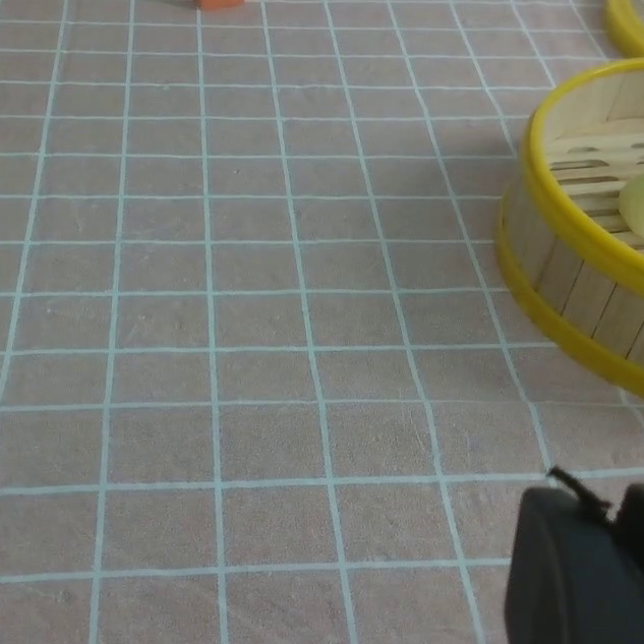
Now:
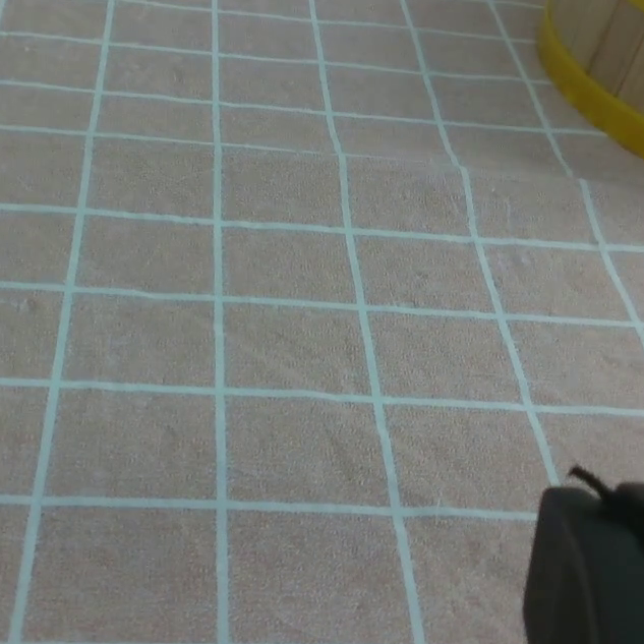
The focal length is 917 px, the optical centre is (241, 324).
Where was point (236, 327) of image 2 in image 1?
[237, 599]
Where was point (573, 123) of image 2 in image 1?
[527, 334]
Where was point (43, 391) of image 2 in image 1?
out of view
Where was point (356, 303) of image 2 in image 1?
[337, 561]
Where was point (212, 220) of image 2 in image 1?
[213, 483]
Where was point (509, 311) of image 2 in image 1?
[469, 556]
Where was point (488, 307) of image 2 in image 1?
[451, 553]
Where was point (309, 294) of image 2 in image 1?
[298, 556]
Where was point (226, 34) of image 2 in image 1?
[218, 268]
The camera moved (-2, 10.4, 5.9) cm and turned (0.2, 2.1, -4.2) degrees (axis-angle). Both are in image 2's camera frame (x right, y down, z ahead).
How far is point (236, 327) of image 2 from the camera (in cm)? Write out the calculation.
Match in image 1: (237, 599)
Lens distortion: small
With the camera's turn undone = (237, 599) rotated by (-0.2, -2.1, 4.2) degrees = (183, 601)
Disparity in y = 601 - 327 = 274 px
Pixels from centre = 601 - 324 = 277 px
Depth = (focal length × move down - pixels from centre × move ahead) / disparity = (917 × 10.4 - 277 × 5.9) / 274 = (9536.8 - 1634.3) / 274 = 7902.5 / 274 = 28.8 cm
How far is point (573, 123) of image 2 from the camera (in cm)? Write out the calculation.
Match in image 1: (527, 334)
Lens distortion: small
With the camera's turn undone = (527, 334) rotated by (-0.2, -2.1, 4.2) degrees = (489, 357)
Disparity in y = 357 - 123 = 234 px
Pixels from centre = 357 - 324 = 33 px
Depth = (focal length × move down - pixels from centre × move ahead) / disparity = (917 × 10.4 - 33 × 5.9) / 234 = (9536.8 - 194.7) / 234 = 9342.1 / 234 = 39.9 cm
